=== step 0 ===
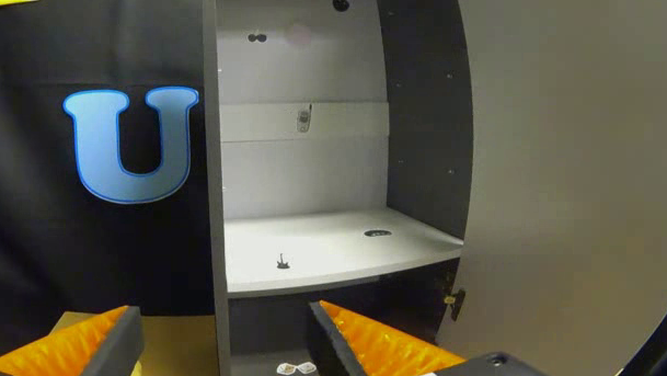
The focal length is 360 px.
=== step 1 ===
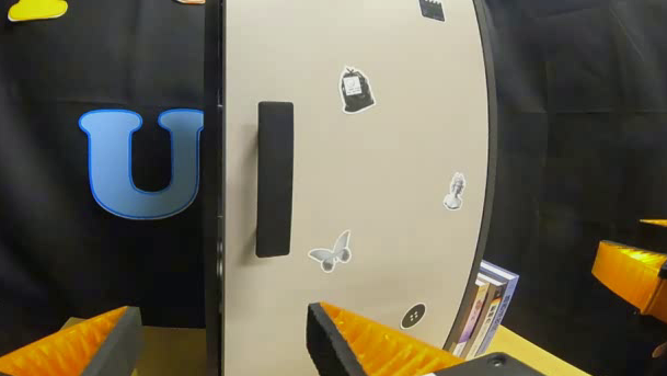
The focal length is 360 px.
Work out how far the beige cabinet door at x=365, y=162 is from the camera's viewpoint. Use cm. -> It's roughly 37.4 cm from the lens.
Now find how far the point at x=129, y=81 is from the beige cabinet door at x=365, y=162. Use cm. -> About 62.0 cm apart.
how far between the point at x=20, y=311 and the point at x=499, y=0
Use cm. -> Roughly 202.4 cm.
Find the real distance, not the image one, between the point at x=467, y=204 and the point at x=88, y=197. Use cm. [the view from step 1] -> 76.0 cm or so.
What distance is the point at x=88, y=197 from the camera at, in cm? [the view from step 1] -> About 65.4 cm.
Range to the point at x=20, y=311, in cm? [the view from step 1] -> It's about 60.3 cm away.
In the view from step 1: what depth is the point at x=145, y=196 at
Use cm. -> That's 70.8 cm.
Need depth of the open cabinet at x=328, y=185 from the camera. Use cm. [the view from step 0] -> The open cabinet at x=328, y=185 sits about 67.3 cm away.
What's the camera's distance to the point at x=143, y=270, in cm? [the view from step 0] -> Looks like 71.3 cm.
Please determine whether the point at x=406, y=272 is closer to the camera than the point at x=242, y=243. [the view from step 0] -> No.
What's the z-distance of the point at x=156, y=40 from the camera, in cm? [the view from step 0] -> I'd estimate 64.3 cm.
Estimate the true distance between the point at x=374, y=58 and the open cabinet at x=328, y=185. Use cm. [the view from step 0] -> About 30.3 cm apart.
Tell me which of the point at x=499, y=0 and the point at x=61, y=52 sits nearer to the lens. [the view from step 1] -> The point at x=61, y=52 is the nearer one.
